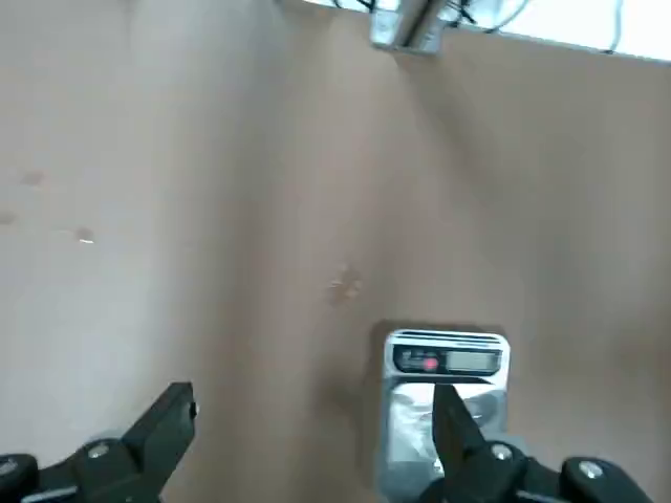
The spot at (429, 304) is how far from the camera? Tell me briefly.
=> The camera is 49.2 centimetres from the spot at (429, 304).
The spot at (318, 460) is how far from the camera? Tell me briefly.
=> The camera is 47.5 centimetres from the spot at (318, 460).
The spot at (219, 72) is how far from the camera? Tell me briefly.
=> The camera is 46.6 centimetres from the spot at (219, 72).
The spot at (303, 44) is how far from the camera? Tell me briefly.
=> The camera is 47.7 centimetres from the spot at (303, 44).
